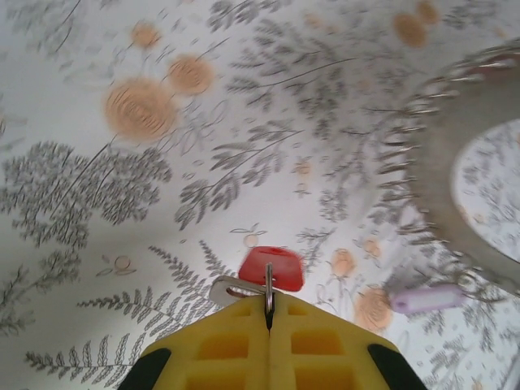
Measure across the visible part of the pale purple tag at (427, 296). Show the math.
Physical span ≈ 1.6 cm
Opposite edges: (426, 288), (430, 311)
Span in pixels = sqrt((430 - 426)^2 + (311 - 288)^2) = 23 px
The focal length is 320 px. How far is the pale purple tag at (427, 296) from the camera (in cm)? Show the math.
Depth = focal length * physical span / span in pixels = 320 * 1.6 / 23 = 22.3 cm
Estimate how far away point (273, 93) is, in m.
0.228
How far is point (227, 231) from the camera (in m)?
0.192
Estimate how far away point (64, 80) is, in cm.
18.2
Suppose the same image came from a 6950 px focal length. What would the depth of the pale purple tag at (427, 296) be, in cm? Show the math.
Depth = focal length * physical span / span in pixels = 6950 * 1.6 / 23 = 483.5 cm
